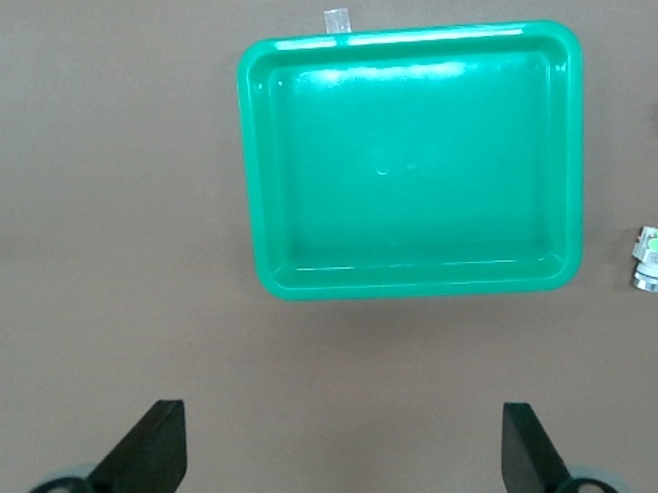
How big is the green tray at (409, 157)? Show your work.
Real size ≈ 33.4 cm
Edge pixels: (245, 173), (582, 153)
Apparent size = √((582 - 245)² + (173 - 153)²) = 338 px
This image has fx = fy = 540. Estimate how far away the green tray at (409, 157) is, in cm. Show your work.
Distance = focal length · real size / apparent size = 540 · 33.4 / 338 = 53.4 cm
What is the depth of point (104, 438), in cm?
64.9
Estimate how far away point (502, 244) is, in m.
0.577
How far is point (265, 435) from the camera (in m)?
0.635
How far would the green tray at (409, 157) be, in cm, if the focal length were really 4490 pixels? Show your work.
Distance = focal length · real size / apparent size = 4490 · 33.4 / 338 = 443.7 cm
